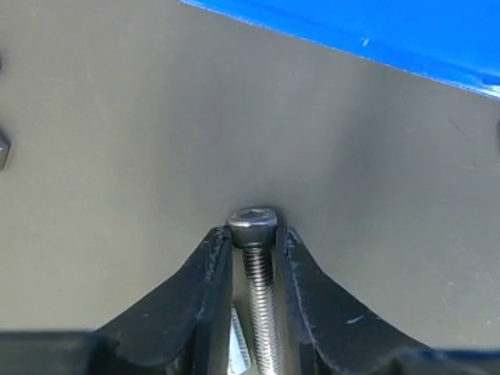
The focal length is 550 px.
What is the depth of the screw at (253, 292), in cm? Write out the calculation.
Physical size ≈ 4.0 cm
Edges: (253, 208), (254, 344)
Size in pixels = √((254 − 253)² + (344 − 208)²) = 136 px
Depth = focal length × physical size ÷ size in pixels = 550 × 4.0 ÷ 136 = 16.2 cm
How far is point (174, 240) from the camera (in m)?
0.153
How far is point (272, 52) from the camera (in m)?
0.143
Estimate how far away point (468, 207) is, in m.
0.147
